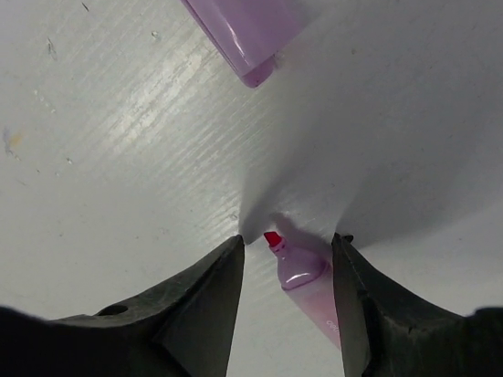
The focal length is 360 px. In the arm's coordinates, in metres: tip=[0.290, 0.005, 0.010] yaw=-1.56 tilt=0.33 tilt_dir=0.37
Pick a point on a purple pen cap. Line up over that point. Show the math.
Purple pen cap: at (248, 20)
Where the gripper would land: (287, 244)
Error right in the image ≈ -0.006 m
Error up in the image ≈ 0.085 m
Image right, in the arm's axes = (cos(yaw), sin(yaw)) = (cos(-1.56), sin(-1.56)) = (0.011, -1.000)
Image up, in the arm's axes = (-sin(yaw), cos(yaw)) = (1.000, 0.011)
Move = error right × image right + error up × image up = -0.006 × (0.011, -1.000) + 0.085 × (1.000, 0.011) = (0.085, 0.007) m
New position = tip + move = (0.290, 0.005) + (0.085, 0.007) = (0.375, 0.012) m
Distance to move = √(0.085² + 0.007²) = 0.085 m
Lined up to begin with (within 0.02 m)? 0.085 ≥ 0.02, so no
